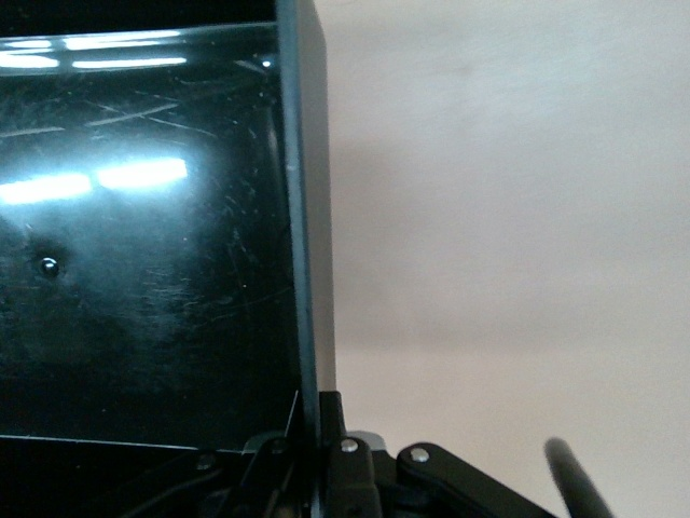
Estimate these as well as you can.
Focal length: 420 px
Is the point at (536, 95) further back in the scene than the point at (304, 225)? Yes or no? Yes.
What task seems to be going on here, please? The gripper seems to be gripping or handling the edge of a dark, glossy object.
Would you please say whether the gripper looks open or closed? It looks closed.
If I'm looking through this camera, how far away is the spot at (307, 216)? Maybe 11.9 centimetres.
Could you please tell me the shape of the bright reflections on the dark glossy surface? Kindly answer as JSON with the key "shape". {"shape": "elongated strips"}
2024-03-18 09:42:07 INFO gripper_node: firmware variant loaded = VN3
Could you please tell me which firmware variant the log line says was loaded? The log line says that firmware variant VN3 was loaded.
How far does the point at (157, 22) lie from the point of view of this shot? Maybe 19.1 centimetres.
